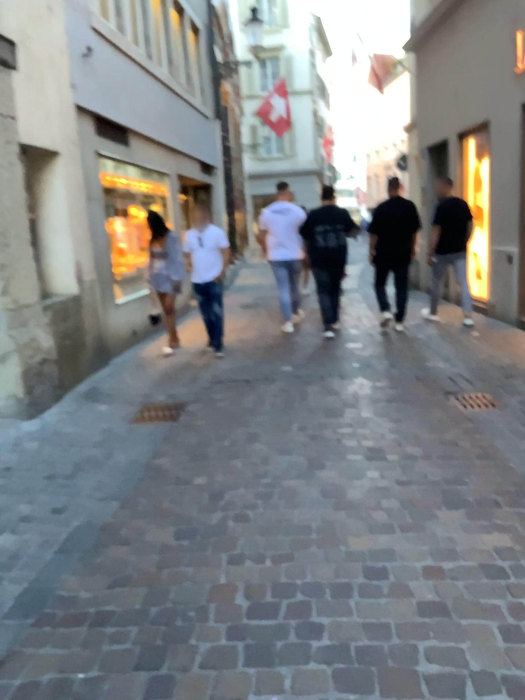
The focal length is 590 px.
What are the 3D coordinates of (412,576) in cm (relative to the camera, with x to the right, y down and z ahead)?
(57, 88, 219)

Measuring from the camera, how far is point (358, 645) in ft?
6.00

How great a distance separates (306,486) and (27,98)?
11.6 feet

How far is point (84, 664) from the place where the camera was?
6.03 ft

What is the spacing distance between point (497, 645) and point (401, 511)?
89 centimetres

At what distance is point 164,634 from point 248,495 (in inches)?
41.4

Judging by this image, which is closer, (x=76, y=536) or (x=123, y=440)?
(x=76, y=536)

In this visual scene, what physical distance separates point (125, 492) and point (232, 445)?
76 centimetres

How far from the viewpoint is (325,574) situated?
88.5 inches

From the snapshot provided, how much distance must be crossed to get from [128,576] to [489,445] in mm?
2377

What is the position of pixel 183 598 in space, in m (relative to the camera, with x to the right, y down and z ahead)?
(-0.29, 0.94, 2.17)

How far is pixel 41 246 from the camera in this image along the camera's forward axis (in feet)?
15.4

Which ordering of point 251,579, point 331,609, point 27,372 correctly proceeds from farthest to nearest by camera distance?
1. point 27,372
2. point 251,579
3. point 331,609

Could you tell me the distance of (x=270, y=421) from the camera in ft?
13.2

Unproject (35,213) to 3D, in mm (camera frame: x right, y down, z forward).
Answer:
(-1755, -1003, 4570)

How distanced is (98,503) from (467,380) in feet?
9.51

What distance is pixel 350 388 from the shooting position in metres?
4.43

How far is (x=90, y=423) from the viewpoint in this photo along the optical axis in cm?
427

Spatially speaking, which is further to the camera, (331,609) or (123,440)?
(123,440)

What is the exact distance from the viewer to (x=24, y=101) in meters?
4.38

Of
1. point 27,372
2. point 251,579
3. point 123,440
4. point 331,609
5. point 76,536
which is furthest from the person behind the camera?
point 27,372

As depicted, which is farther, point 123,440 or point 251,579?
point 123,440

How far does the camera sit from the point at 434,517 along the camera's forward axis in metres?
2.65
